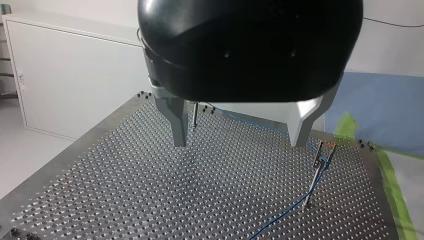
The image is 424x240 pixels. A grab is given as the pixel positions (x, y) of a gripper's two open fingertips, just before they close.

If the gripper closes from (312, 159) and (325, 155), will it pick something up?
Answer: Yes

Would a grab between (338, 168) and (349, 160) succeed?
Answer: No

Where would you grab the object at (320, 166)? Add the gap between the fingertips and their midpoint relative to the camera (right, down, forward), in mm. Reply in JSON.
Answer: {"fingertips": [[310, 153], [324, 158]], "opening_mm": 30, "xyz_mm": [212, 56, 633]}

